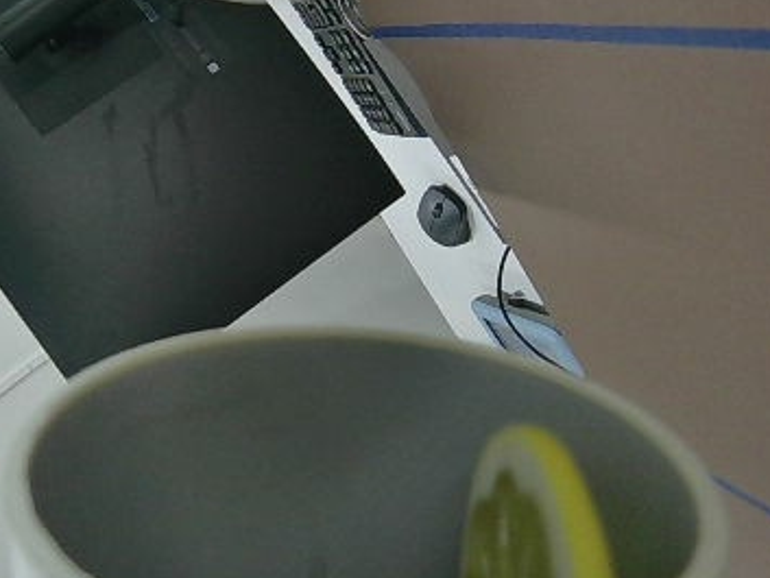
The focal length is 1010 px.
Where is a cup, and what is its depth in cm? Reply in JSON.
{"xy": [234, 504], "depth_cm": 15.0}
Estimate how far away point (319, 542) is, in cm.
15.1
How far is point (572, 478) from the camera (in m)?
0.126
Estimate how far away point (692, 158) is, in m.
0.502
